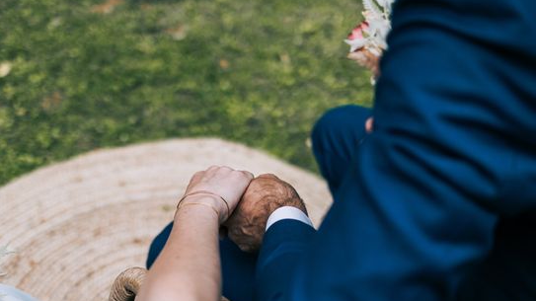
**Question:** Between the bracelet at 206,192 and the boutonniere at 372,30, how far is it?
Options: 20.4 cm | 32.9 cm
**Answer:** 32.9 cm

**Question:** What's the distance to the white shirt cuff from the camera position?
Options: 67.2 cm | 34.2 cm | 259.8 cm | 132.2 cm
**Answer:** 132.2 cm

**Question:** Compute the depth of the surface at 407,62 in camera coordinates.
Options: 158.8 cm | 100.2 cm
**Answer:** 100.2 cm

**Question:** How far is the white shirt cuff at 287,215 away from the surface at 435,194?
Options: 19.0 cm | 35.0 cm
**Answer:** 35.0 cm

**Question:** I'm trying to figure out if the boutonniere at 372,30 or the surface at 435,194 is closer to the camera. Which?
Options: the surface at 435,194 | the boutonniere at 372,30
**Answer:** the surface at 435,194

